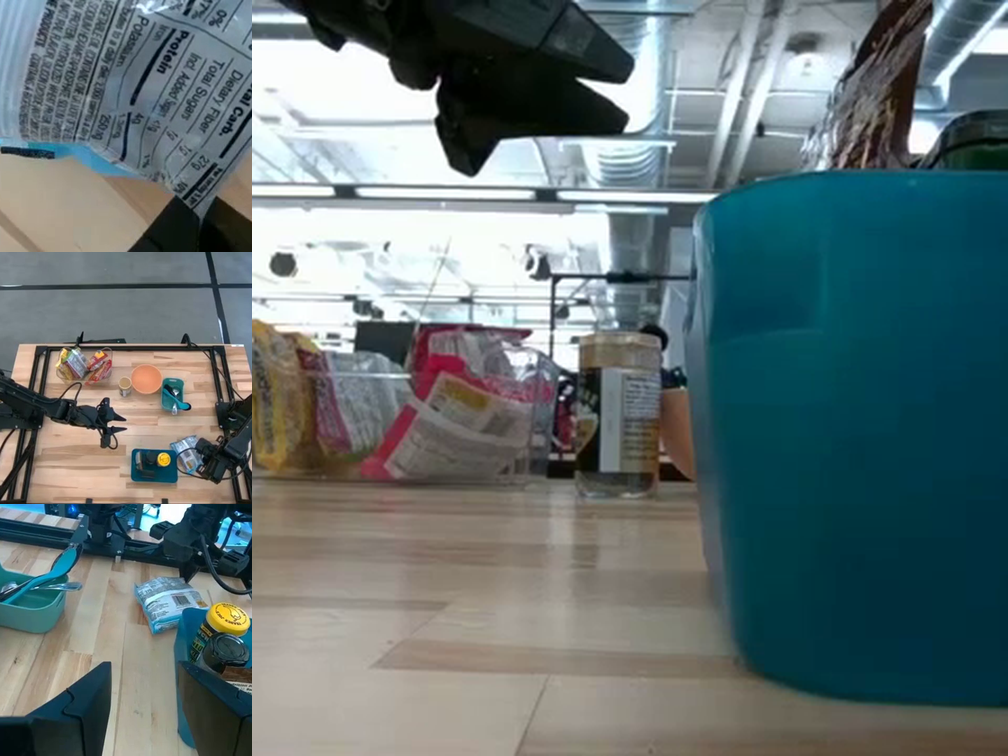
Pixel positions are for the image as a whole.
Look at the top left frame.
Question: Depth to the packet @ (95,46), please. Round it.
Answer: The packet @ (95,46) sits about 7 centimeters away.

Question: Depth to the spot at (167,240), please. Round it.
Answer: The spot at (167,240) sits about 7 centimeters away.

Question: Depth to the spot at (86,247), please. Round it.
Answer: The spot at (86,247) sits about 14 centimeters away.

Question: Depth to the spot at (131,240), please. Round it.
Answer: The spot at (131,240) sits about 13 centimeters away.

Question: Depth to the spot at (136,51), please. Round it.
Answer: The spot at (136,51) sits about 7 centimeters away.

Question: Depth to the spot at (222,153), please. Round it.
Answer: The spot at (222,153) sits about 8 centimeters away.

